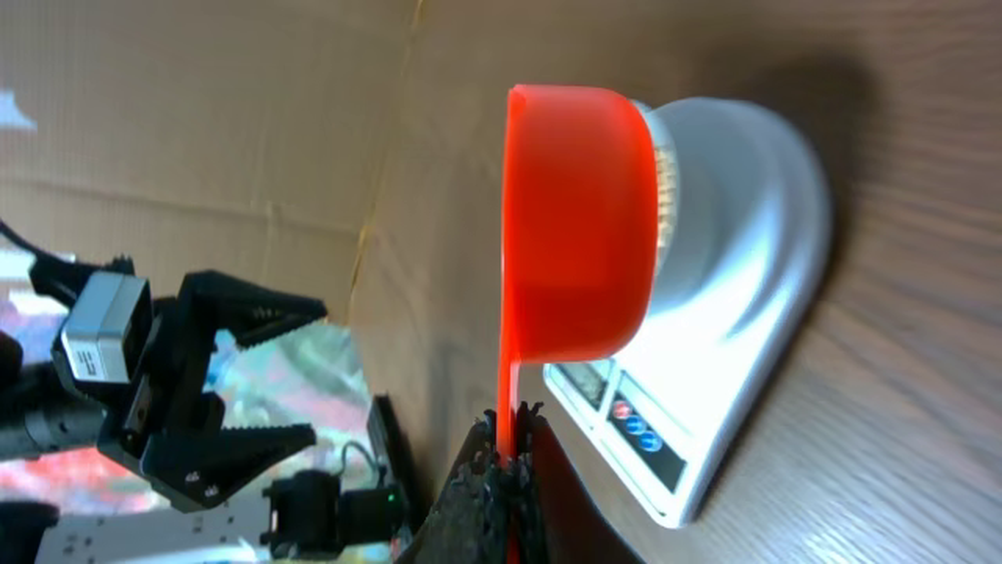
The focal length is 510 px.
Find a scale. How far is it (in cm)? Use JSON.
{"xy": [659, 400], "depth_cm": 28.3}
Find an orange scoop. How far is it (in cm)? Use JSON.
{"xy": [580, 224], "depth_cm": 9.1}
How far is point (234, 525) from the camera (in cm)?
52.1
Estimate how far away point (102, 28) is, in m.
0.755
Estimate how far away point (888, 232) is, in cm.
21.3
